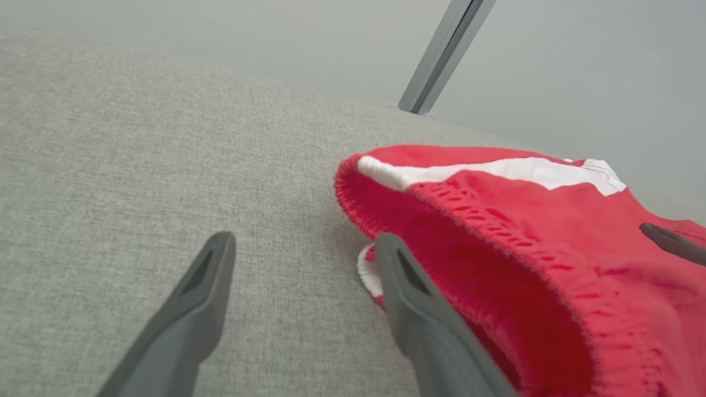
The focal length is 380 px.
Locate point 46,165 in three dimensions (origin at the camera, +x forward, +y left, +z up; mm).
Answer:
(146, 129, 14)

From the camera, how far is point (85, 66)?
8.46 inches

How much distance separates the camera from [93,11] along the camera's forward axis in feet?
1.633

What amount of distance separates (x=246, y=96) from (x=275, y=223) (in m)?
0.120

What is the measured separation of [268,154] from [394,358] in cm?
12.4

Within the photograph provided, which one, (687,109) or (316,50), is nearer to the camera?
(316,50)

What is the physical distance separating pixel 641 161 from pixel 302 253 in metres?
0.896

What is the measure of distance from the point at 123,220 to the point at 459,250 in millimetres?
131

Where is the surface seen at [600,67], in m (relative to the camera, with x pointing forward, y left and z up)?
(0.670, -0.413, 0.219)

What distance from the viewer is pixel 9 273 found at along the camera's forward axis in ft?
0.359

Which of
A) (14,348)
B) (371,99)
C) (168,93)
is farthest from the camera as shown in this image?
(371,99)

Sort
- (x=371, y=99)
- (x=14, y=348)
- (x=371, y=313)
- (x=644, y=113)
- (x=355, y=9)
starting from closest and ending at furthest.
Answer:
(x=14, y=348), (x=371, y=313), (x=355, y=9), (x=371, y=99), (x=644, y=113)

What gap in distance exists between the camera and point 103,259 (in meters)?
0.125

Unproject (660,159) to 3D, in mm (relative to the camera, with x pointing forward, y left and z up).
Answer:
(813, -627, 79)

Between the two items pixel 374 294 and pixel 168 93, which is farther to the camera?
pixel 168 93

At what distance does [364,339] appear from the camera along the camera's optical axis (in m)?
0.140

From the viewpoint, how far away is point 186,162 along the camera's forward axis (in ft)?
0.587

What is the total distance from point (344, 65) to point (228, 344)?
54.5 centimetres

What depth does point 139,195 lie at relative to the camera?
15.3 centimetres

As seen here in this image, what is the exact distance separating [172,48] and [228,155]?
0.449m

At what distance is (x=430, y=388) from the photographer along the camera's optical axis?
0.224ft

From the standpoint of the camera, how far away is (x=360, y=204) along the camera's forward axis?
153 millimetres

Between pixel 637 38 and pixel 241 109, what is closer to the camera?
pixel 241 109
